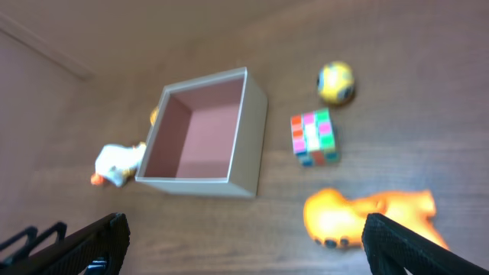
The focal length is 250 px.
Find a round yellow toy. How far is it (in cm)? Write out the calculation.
Pixel: (335, 77)
Endpoints: (335, 61), (335, 103)
Size in pixels = 103 - 61 = 42 px
True size ≈ 6.5 cm
Depth = focal length * true size / size in pixels = 250 * 6.5 / 42 = 38.7 cm
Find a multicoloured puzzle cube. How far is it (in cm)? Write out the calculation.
Pixel: (311, 125)
Endpoints: (307, 113), (319, 164)
Size in pixels = sqrt((319 - 307)^2 + (164 - 113)^2) = 52 px
True size ≈ 7.8 cm
Depth = focal length * true size / size in pixels = 250 * 7.8 / 52 = 37.5 cm
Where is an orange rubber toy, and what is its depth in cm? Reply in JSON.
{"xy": [335, 215], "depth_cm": 28.2}
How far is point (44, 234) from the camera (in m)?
0.354
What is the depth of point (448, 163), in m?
0.302
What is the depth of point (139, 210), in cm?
51.8
